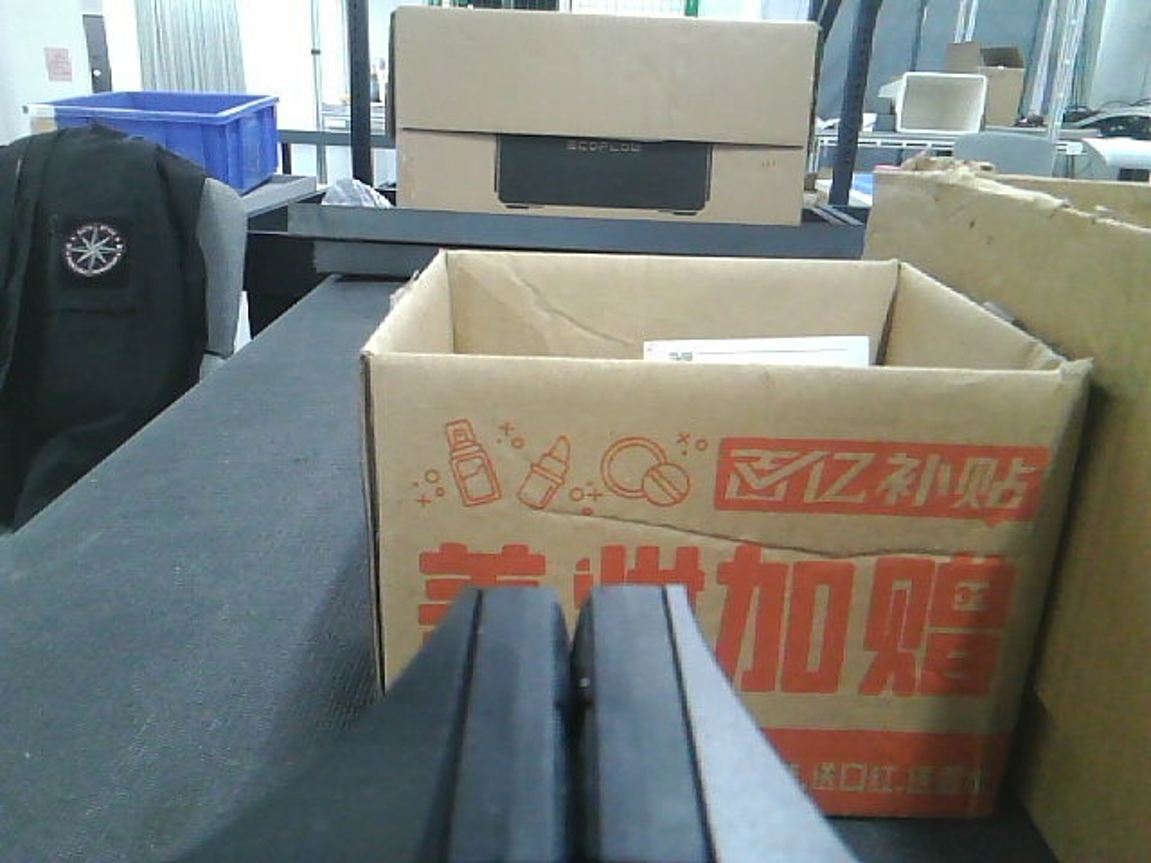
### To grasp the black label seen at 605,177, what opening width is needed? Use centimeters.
About 8 centimeters, judging by the image.

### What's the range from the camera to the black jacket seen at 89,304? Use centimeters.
Maybe 112 centimeters.

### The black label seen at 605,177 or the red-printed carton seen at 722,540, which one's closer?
The red-printed carton sits closer.

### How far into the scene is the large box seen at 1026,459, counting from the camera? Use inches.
11 inches, roughly.

